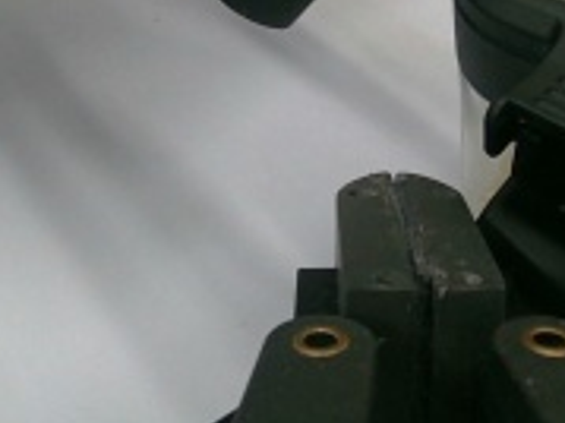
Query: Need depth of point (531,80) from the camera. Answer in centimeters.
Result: 8.6 cm
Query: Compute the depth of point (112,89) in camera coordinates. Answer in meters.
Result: 0.229 m
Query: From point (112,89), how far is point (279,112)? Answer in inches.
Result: 2.4 in
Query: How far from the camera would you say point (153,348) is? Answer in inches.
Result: 6.9 in
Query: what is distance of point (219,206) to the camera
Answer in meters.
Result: 0.193 m
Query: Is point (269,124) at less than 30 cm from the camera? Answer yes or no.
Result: Yes
